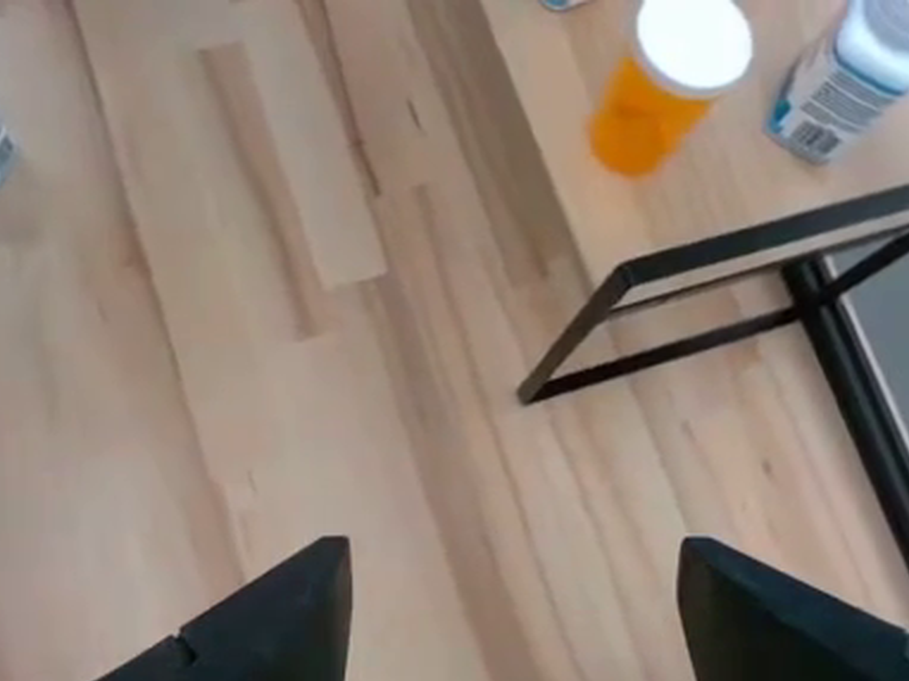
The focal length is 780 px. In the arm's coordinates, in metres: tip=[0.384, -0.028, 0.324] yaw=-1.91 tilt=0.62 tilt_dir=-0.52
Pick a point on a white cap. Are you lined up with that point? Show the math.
White cap: pixel (691, 36)
Spot straight below the gripper: (395, 616)
Error right in the image ~ 0.093 m
Error up in the image ~ 0.202 m
Image right, in the arm's axes = (cos(yaw), sin(yaw)) = (cos(-1.91), sin(-1.91)) = (-0.333, -0.943)
Image up, in the arm's axes = (-sin(yaw), cos(yaw)) = (0.943, -0.333)
Move = error right * image right + error up * image up = 0.093 * (-0.333, -0.943) + 0.202 * (0.943, -0.333) = (0.160, -0.155) m
New position = tip + move = (0.384, -0.028) + (0.160, -0.155) = (0.544, -0.183) m
Distance to move = sqrt(0.160**2 + (-0.155)**2) = 0.223 m
Lined up (within 0.02 m)? 0.223 >= 0.02, so no
